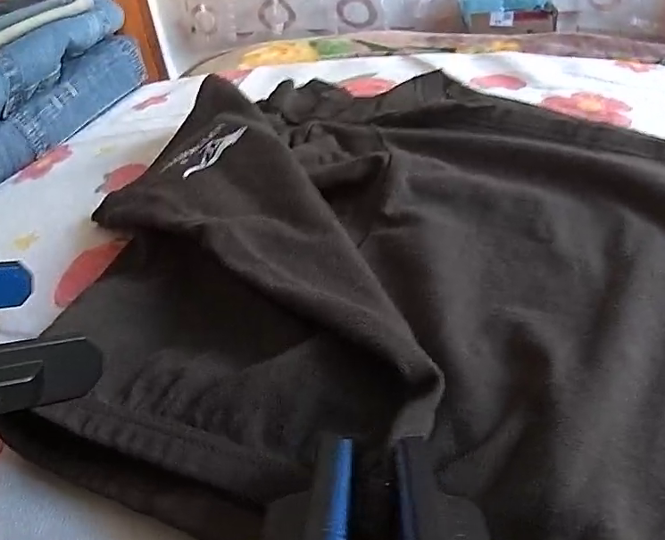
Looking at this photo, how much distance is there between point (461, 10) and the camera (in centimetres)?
198.9

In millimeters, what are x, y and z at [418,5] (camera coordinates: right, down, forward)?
(320, -1045, 2093)

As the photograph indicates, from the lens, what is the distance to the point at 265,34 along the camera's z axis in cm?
235.7

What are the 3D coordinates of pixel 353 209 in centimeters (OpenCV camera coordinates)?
(1.1, -3.1, 29.5)

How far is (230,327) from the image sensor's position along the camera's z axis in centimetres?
22.6

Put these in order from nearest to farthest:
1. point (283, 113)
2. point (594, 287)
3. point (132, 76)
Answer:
1. point (594, 287)
2. point (283, 113)
3. point (132, 76)

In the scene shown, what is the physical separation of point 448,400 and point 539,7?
2.037 metres

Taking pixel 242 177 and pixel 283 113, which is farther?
pixel 283 113

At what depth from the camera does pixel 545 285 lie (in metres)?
0.222

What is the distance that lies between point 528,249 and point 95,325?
0.192 meters

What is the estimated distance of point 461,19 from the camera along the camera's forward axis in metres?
2.044

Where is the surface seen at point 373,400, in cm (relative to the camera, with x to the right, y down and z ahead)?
(1.3, 4.2, 18.2)

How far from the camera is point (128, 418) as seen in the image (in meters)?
0.185

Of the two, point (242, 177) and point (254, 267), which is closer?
point (254, 267)

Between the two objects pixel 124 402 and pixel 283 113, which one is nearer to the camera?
pixel 124 402

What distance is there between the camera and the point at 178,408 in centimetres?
19.0

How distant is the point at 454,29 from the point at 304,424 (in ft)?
7.171

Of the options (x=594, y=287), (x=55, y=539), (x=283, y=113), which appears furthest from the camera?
(x=283, y=113)

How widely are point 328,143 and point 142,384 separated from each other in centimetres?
21.3

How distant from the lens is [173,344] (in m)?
0.223

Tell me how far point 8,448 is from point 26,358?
0.071 m

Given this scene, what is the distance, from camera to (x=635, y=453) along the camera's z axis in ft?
0.506

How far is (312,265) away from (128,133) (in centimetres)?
33.0
